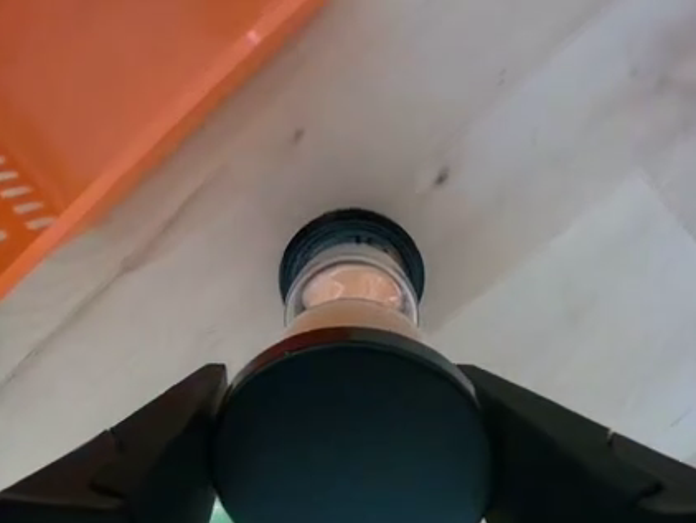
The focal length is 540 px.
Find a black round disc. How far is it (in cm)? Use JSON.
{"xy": [352, 462], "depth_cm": 8.1}
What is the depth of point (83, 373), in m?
0.206
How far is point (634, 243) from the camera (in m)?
0.167
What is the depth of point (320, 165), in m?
0.174
